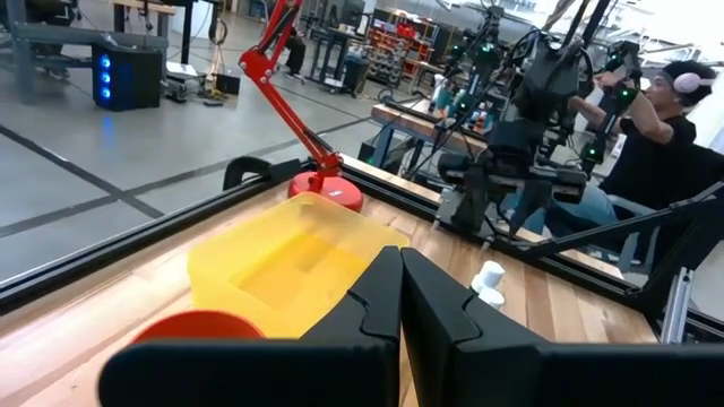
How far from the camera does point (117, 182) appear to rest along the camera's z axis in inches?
81.43

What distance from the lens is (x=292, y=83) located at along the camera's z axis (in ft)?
16.973

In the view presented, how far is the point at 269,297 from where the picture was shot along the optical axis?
448 mm

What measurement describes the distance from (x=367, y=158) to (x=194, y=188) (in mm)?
1102

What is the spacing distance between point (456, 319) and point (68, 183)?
2449 millimetres

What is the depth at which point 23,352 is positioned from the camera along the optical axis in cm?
31.1

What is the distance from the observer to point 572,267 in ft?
2.481

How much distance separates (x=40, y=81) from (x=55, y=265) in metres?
3.701

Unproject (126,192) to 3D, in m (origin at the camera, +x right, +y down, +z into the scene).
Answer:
(-1.312, -0.079, 2.002)

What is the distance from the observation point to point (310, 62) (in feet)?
16.084

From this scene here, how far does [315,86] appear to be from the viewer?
17.016 ft

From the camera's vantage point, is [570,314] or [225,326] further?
[570,314]

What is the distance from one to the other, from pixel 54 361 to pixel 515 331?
0.400m

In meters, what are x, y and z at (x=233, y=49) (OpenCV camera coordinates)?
(-1.751, -2.114, 4.877)

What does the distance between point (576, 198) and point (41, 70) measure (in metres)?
4.050

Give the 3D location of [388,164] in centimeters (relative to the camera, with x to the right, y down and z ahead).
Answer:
(15.7, -27.7, 239.1)

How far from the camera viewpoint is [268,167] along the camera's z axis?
68.9cm

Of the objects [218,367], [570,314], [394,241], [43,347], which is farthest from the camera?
[570,314]

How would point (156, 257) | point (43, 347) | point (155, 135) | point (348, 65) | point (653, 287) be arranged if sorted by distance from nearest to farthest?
point (43, 347)
point (156, 257)
point (653, 287)
point (155, 135)
point (348, 65)

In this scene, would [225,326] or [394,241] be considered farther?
[394,241]

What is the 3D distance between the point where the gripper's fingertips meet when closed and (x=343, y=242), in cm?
48.0

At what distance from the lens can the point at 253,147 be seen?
10.281 ft

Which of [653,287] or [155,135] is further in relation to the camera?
[155,135]

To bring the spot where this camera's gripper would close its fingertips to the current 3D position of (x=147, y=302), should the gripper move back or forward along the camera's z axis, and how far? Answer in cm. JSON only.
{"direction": "forward", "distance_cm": 28.1}

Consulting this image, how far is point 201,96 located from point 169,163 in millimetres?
1757

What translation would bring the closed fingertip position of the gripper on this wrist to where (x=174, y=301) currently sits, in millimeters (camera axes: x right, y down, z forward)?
(-220, 85, 293)

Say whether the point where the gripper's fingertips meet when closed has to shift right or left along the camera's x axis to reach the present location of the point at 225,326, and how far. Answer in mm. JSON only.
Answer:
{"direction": "left", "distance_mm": 109}
